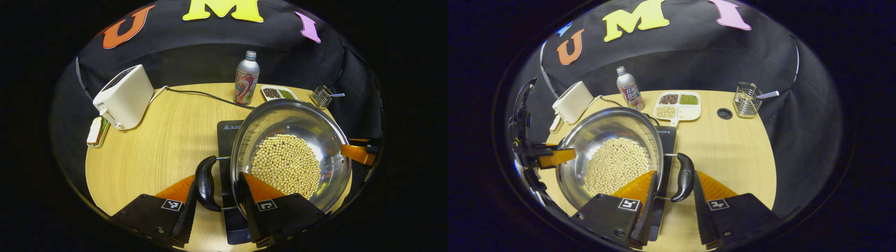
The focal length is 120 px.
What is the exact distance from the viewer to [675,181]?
0.717 feet

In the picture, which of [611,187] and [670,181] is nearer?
[611,187]

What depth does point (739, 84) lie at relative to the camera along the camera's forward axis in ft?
0.881

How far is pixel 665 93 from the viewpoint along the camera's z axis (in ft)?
1.421

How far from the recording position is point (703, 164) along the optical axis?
243 millimetres

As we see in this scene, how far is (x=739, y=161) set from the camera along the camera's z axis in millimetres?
229

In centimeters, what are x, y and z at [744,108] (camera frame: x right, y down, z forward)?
(21.3, -6.9, 27.5)

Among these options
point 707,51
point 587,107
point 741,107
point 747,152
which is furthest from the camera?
point 587,107

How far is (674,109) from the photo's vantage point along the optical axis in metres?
0.365

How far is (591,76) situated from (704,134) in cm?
72.8

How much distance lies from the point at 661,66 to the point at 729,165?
521 millimetres

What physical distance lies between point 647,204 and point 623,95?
364 mm

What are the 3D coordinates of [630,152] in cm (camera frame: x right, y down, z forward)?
(-8.8, 5.6, 22.2)

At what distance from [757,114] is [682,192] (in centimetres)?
36.6

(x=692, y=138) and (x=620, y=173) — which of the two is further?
(x=692, y=138)

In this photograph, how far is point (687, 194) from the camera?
113mm

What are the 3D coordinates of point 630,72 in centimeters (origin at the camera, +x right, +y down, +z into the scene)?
(-22.3, -33.4, 48.9)

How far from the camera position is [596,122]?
0.219 metres

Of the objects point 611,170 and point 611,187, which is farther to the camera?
point 611,170

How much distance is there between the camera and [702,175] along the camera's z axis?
0.122 meters

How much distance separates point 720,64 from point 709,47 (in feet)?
0.342

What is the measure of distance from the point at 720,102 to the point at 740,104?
0.276 feet

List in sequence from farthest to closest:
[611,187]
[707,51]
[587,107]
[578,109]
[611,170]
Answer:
[587,107], [578,109], [707,51], [611,170], [611,187]
